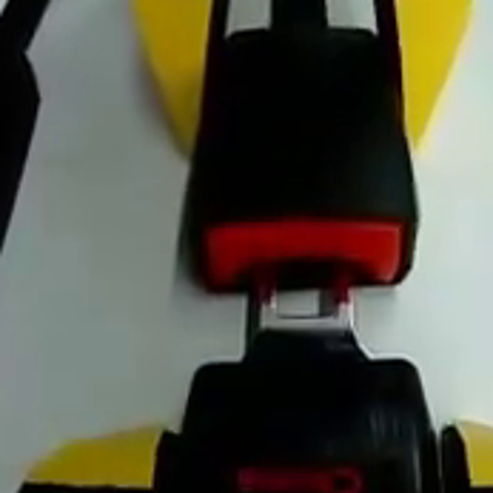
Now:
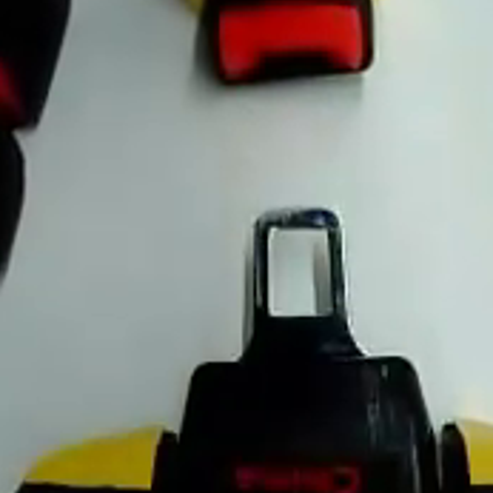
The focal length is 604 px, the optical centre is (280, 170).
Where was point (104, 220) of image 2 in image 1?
[54, 403]
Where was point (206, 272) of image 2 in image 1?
out of view
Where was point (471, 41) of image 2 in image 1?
out of view
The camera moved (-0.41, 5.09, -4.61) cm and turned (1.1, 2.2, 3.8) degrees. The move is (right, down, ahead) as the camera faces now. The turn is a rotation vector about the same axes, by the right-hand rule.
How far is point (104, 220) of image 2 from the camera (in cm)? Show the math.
In image 1: (54, 403)
Lens distortion: too large to triangulate
Estimated depth ≈ 18.2 cm
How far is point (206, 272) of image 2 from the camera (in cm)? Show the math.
In image 1: out of view, so can't triangulate
Estimated depth ≈ 17.0 cm
